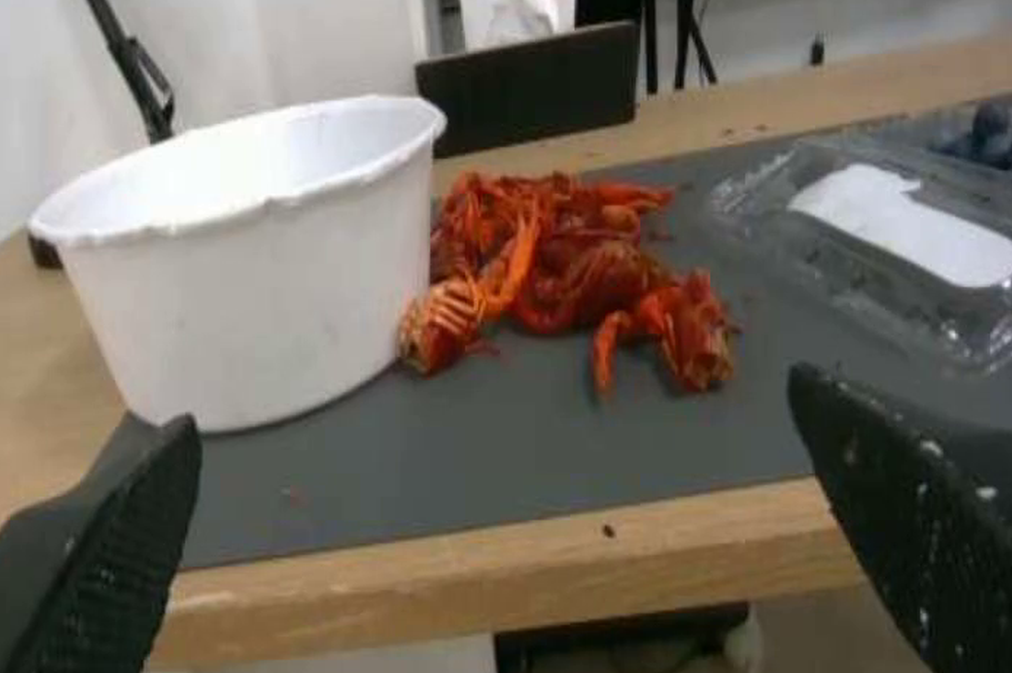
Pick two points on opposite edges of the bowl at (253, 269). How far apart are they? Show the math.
Real span ≈ 17.9 cm
Opposite edges: (89, 324), (429, 211)
Apparent span = √((429 − 89)² + (324 − 211)²) = 358 px
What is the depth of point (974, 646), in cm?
7.7
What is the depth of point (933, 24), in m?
2.827
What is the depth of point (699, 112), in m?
0.725
